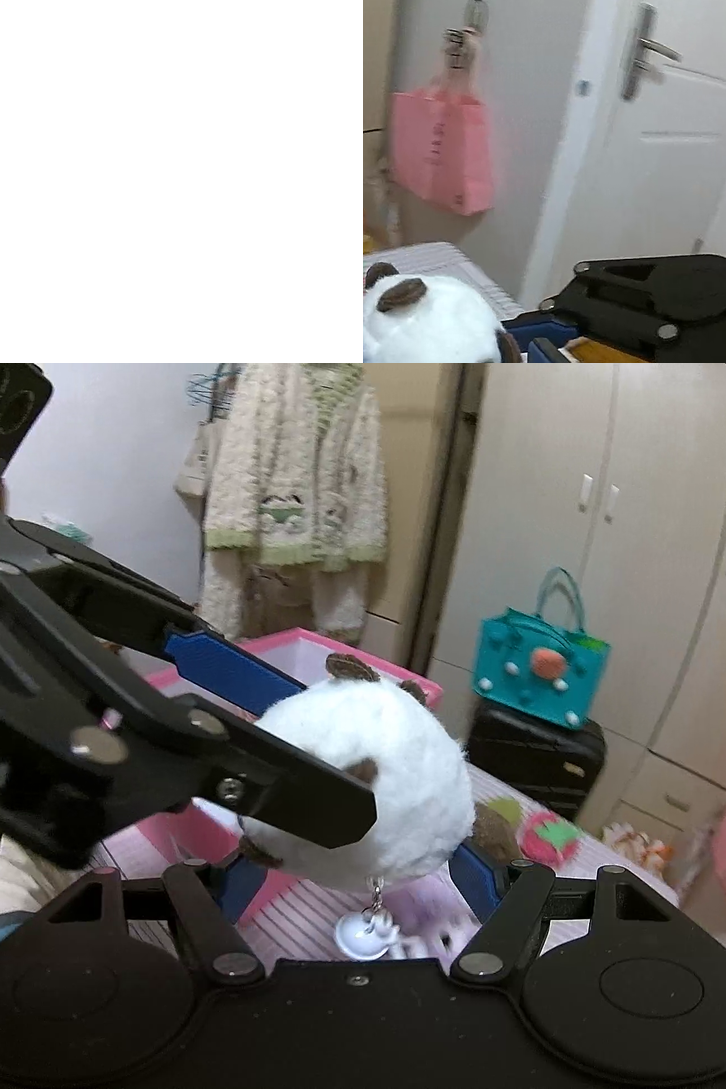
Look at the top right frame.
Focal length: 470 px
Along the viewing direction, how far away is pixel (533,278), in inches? 42.5 inches.
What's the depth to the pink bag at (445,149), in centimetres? 106.2 centimetres.
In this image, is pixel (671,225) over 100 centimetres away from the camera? Yes.
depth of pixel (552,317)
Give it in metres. 0.198 metres.
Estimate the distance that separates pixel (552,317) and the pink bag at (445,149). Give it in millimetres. 905 millimetres.
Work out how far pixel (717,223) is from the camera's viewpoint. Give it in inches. 67.2 inches.
